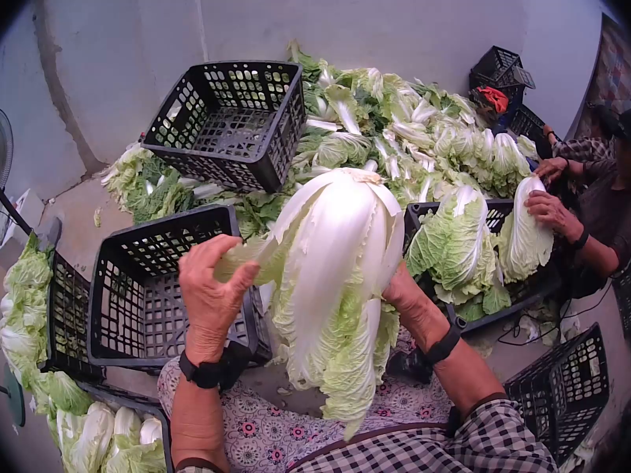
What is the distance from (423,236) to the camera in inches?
17.33

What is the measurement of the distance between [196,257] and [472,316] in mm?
630

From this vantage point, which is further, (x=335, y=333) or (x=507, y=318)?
(x=507, y=318)

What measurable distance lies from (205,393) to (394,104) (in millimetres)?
1421

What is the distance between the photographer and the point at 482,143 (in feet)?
2.98

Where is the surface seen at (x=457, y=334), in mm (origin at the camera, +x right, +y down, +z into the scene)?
(183, 125, 255)

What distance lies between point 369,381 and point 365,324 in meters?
0.07

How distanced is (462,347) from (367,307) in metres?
0.18

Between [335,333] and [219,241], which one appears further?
[219,241]

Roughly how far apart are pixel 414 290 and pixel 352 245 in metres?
0.12

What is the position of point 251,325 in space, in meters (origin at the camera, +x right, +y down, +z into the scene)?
(-0.117, 0.162, 0.413)

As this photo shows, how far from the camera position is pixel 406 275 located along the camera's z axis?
0.27 m

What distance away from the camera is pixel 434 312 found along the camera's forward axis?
263mm

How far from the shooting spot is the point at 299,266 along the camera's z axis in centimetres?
20.5

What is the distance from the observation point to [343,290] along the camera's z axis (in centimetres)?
20.4

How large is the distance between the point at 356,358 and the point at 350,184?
0.16m

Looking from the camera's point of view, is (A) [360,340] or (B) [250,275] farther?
(B) [250,275]

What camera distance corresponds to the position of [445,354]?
255 mm

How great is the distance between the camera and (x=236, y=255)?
0.828 ft

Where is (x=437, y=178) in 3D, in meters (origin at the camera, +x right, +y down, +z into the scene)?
(0.532, -0.255, 0.948)

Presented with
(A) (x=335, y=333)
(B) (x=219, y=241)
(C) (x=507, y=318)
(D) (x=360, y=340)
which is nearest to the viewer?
(D) (x=360, y=340)

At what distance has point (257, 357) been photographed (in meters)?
0.57

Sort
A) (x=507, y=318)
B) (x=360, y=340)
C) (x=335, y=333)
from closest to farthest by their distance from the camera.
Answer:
(x=360, y=340), (x=335, y=333), (x=507, y=318)
